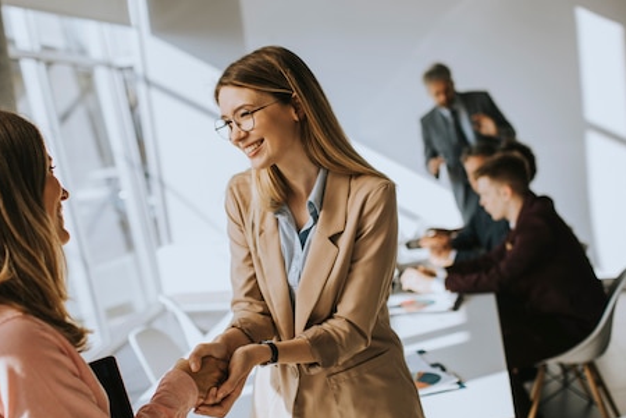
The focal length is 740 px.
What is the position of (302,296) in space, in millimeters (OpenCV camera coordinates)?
(-23, 191, 1633)

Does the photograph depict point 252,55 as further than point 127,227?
No

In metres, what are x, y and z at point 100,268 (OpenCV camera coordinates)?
(-1.91, 0.53, 6.65)

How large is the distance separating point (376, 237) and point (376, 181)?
4.8 inches

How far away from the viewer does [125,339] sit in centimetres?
635

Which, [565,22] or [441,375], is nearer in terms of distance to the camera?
[441,375]

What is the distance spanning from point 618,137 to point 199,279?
3734 mm

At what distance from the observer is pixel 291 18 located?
22.7ft

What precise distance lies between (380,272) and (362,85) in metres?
5.41

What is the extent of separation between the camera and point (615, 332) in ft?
17.2

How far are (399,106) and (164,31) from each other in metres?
2.41

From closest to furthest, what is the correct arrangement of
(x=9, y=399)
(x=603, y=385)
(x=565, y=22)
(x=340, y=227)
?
(x=9, y=399)
(x=340, y=227)
(x=603, y=385)
(x=565, y=22)

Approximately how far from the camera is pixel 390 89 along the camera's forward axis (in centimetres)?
683

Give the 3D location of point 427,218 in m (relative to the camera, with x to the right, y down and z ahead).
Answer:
(1.07, 0.08, 6.96)

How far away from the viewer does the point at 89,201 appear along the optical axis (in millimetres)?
6509

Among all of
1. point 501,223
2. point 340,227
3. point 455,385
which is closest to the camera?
point 340,227

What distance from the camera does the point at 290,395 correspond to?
64.6 inches

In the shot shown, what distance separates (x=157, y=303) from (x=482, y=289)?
4.41 meters

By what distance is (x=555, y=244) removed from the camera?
138 inches

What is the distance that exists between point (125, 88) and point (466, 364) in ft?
17.8

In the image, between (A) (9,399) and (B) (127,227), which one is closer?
(A) (9,399)

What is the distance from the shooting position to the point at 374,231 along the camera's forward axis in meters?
1.62

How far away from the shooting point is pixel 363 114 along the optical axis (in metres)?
6.92
